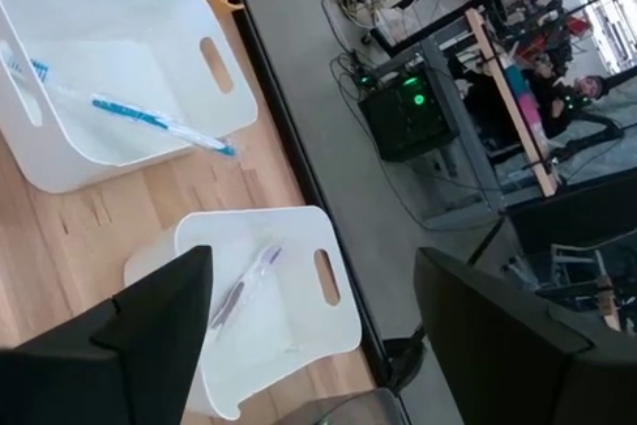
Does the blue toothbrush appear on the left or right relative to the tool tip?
left
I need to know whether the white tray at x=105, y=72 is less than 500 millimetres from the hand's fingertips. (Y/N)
Y
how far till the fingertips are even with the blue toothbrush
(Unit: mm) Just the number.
246
